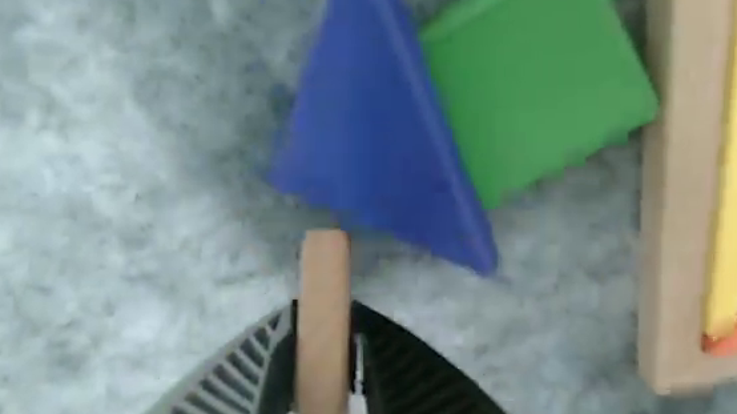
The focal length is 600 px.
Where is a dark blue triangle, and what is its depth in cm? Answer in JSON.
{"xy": [367, 152], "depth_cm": 10.4}
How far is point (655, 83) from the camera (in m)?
0.10
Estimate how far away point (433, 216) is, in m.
0.11
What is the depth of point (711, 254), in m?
0.12
